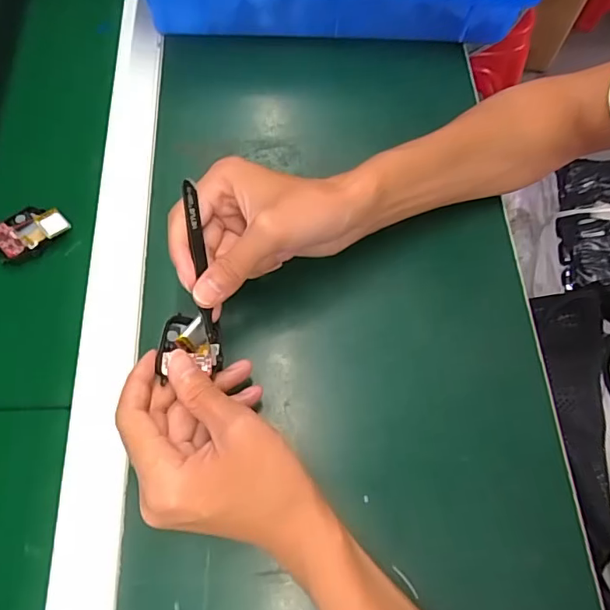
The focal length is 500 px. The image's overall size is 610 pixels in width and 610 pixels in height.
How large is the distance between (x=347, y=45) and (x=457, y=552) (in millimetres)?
450

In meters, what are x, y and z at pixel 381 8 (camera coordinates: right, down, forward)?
(0.070, -0.270, 0.453)

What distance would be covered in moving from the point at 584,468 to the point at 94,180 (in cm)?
46.4

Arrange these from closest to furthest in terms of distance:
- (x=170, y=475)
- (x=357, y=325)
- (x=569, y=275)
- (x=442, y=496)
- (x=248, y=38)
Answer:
(x=170, y=475) → (x=442, y=496) → (x=357, y=325) → (x=248, y=38) → (x=569, y=275)

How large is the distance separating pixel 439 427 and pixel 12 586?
18.93 inches

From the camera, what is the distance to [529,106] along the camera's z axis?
392 millimetres

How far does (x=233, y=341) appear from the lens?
37.2 cm

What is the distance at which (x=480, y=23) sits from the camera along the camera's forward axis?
47.0 cm

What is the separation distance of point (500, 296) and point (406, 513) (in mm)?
186

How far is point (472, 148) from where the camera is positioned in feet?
1.238

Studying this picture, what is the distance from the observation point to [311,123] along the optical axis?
17.93 inches

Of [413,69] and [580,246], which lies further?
[580,246]

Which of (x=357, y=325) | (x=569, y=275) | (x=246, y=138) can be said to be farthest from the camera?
(x=569, y=275)

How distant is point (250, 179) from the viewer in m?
0.325

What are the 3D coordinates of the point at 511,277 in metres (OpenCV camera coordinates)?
(0.168, -0.022, 0.406)

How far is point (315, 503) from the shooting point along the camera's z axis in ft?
0.897

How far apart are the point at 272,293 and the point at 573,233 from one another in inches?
24.84

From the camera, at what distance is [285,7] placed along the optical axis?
45.0 centimetres

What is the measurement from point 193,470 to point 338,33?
42.2 cm

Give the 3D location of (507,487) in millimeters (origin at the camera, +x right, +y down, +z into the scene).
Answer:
(135, 121, 331)

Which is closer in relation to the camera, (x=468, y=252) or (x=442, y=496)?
(x=442, y=496)

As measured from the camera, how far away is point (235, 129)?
0.445 m
